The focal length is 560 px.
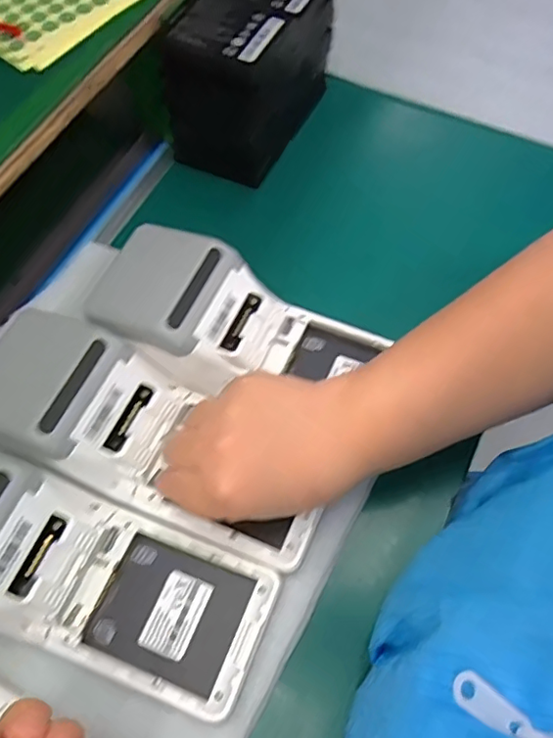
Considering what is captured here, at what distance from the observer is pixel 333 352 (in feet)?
1.199

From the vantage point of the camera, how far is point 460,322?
0.277 metres

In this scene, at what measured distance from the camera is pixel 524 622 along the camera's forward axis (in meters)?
0.172

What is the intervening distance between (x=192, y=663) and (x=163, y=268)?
0.221 meters

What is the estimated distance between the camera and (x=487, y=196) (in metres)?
0.485

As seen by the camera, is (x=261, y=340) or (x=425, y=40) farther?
(x=425, y=40)

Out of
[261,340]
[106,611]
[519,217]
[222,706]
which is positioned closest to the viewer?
[222,706]

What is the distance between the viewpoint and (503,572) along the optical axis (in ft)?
0.649

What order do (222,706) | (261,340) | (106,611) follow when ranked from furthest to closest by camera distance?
1. (261,340)
2. (106,611)
3. (222,706)

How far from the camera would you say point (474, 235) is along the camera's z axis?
504 millimetres

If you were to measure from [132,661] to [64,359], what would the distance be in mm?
163

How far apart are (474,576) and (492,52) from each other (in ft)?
1.530

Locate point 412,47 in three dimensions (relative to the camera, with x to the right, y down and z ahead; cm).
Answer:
(12.6, -29.1, 52.9)

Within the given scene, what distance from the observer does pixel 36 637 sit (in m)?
0.286

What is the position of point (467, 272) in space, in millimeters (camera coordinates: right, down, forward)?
(178, -88, 516)

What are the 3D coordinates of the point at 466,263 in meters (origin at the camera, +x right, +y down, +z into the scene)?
(0.176, -0.096, 0.515)

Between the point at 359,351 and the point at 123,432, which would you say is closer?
the point at 123,432

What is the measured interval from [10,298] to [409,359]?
298 mm

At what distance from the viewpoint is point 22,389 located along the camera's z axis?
308mm

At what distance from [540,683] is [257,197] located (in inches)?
16.88

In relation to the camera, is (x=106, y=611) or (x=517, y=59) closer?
(x=106, y=611)

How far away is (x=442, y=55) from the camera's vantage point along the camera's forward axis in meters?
0.507

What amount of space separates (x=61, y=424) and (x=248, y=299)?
0.420ft
